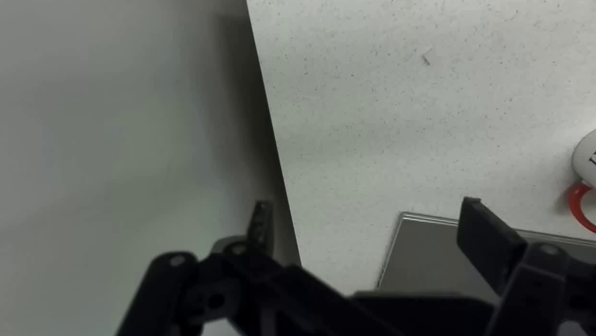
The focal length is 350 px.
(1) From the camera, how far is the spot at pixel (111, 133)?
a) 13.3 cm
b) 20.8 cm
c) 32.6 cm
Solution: c)
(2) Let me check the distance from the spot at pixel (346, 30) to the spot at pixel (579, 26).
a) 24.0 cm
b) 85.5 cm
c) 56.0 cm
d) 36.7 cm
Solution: a)
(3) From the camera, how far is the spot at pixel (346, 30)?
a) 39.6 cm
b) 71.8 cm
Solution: a)
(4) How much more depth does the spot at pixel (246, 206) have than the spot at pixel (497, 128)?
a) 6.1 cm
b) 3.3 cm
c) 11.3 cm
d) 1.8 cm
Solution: c)
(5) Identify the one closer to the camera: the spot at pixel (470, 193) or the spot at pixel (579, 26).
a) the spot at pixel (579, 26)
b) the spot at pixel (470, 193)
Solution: a)
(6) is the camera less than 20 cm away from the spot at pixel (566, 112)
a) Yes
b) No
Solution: b)
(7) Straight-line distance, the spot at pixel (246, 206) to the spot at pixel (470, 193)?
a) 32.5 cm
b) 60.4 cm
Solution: a)
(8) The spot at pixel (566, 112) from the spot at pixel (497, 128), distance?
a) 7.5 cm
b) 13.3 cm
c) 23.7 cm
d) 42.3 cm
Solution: a)
